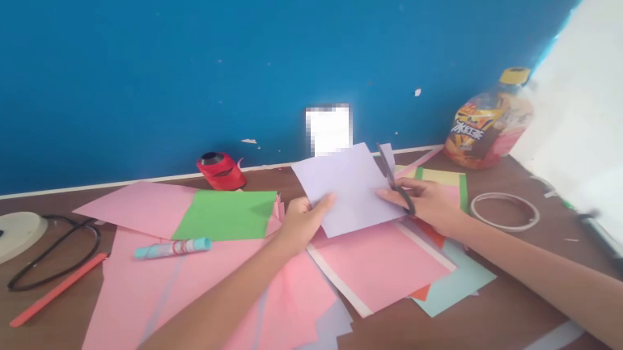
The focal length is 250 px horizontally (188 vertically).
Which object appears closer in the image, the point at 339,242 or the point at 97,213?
the point at 339,242

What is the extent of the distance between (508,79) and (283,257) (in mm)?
445

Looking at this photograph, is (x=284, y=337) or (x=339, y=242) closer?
(x=284, y=337)

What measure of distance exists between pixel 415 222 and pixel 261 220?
24.9cm

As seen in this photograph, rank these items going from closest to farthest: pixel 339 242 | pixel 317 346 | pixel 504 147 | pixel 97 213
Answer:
1. pixel 317 346
2. pixel 339 242
3. pixel 504 147
4. pixel 97 213

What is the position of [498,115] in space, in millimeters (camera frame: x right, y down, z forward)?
(269, -113, 371)

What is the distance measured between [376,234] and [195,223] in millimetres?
302

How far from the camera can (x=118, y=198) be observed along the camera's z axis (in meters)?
0.49

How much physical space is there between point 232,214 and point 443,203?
0.33 meters

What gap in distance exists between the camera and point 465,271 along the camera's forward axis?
0.31 m

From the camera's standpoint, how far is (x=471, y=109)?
40.0 centimetres

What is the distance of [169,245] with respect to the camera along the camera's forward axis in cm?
37.8

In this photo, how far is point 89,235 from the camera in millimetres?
441

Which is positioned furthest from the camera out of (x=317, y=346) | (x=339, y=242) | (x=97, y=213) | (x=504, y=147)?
(x=97, y=213)

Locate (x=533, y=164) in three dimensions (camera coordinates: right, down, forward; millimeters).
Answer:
(387, -24, 435)

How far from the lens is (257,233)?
0.40 metres

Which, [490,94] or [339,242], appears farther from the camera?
[490,94]

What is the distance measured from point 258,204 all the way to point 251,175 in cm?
10.9

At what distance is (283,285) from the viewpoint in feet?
1.07

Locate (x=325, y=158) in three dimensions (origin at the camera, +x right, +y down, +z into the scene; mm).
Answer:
(21, -31, 376)

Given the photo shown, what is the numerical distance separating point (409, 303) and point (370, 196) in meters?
0.19

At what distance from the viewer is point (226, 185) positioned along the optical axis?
481 millimetres

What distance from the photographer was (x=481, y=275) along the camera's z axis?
0.986 ft
